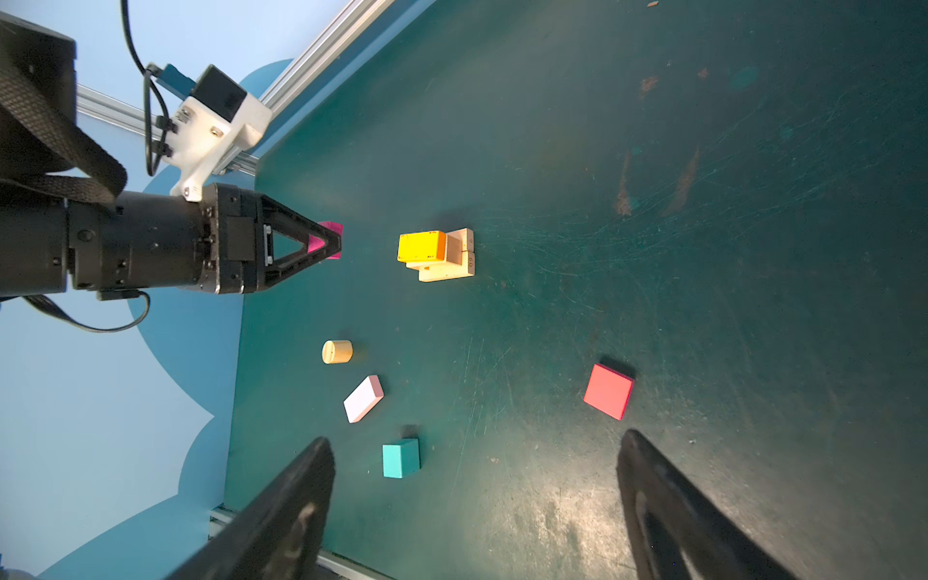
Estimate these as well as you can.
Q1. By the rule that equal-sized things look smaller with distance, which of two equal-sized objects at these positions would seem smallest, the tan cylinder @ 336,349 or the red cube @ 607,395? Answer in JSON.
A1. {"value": "the tan cylinder"}

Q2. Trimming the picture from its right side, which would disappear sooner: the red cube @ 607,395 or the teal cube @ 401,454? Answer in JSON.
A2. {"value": "the red cube"}

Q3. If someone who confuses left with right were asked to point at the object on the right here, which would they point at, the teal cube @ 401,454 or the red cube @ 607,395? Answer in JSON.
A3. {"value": "the teal cube"}

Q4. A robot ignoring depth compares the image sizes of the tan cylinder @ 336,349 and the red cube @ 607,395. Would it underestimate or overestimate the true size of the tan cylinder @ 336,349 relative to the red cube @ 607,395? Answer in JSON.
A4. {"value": "underestimate"}

